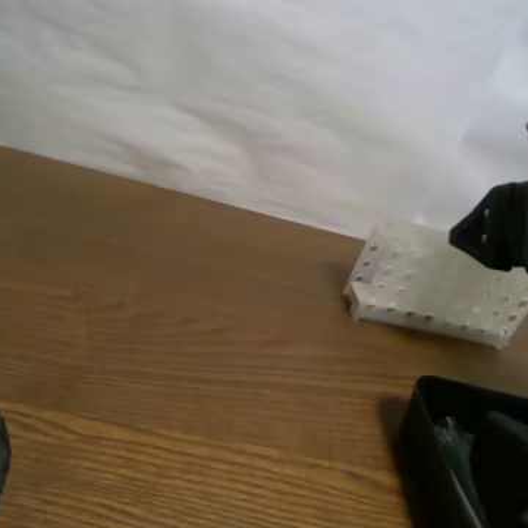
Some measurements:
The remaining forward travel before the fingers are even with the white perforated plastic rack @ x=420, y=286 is 35.1 centimetres.
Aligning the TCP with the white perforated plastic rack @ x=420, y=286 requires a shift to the right.
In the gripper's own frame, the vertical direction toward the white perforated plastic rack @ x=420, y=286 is down.
